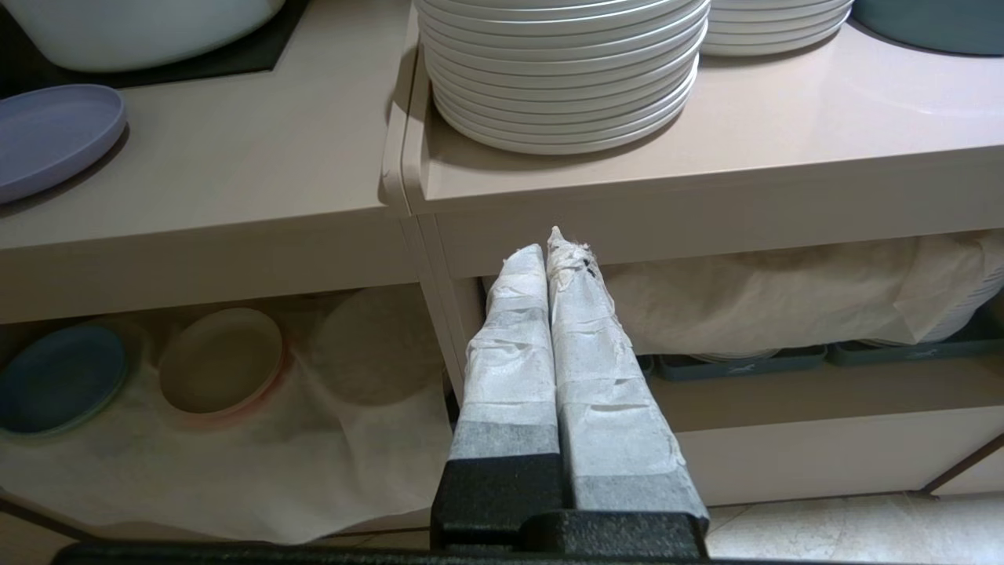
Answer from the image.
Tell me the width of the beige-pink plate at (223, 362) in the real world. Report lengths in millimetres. 191 mm
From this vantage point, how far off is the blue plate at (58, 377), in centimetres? 80.9 cm
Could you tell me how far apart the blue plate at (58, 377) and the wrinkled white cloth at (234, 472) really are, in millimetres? 357 mm
